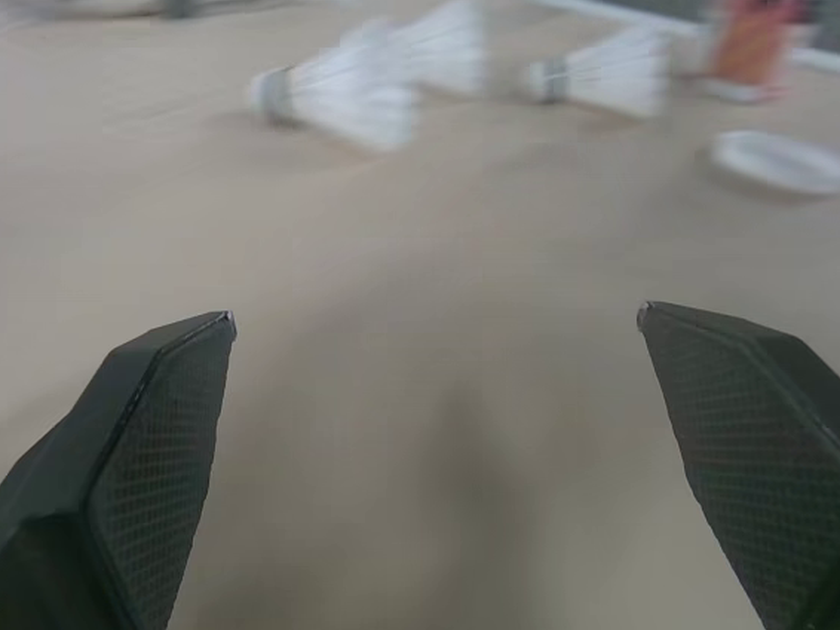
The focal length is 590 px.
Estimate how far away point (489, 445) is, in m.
0.156
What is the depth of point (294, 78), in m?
0.297
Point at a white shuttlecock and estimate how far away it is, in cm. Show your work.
Pixel: (349, 92)
Edges: (318, 55), (361, 145)
Size in pixels = √((361 - 318)² + (145 - 55)²) = 100 px
Physical size ≈ 4.7 cm
Depth = focal length · physical size / size in pixels = 590 · 4.7 / 100 = 27.7 cm
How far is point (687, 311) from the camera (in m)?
0.094
